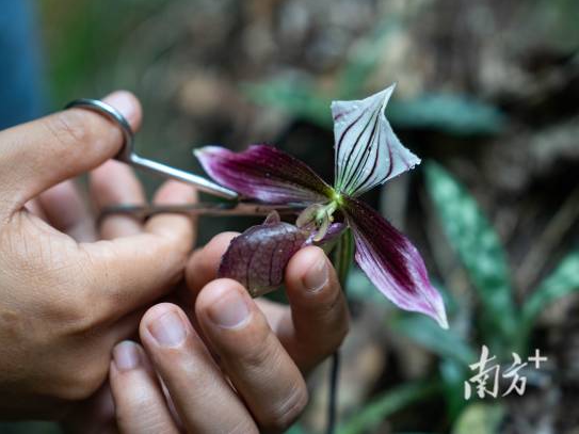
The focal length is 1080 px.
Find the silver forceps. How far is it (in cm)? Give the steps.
Pixel: (180, 176)
Endpoints: (67, 108), (295, 212)
Size in the image = sqrt((295 - 67)^2 + (212 - 108)^2) = 251 px
Actual size: about 9.2 cm
Depth = focal length * actual size / size in the image = 1080 * 9.2 / 251 = 39.6 cm
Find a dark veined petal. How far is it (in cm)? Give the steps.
Pixel: (263, 174)
Endpoints: (195, 155), (332, 192)
Size in the image = sqrt((332 - 195)^2 + (192 - 155)^2) = 142 px
Actual size: about 5.0 cm
Depth = focal length * actual size / size in the image = 1080 * 5.0 / 142 = 38.0 cm
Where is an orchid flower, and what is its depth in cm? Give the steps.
Pixel: (327, 207)
Endpoints: (195, 154), (443, 301)
Size in the image = sqrt((443 - 195)^2 + (301 - 154)^2) = 288 px
Actual size: about 9.5 cm
Depth = focal length * actual size / size in the image = 1080 * 9.5 / 288 = 35.6 cm
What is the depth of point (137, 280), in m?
0.381
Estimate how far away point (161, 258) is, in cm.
39.0
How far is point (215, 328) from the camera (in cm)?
34.8
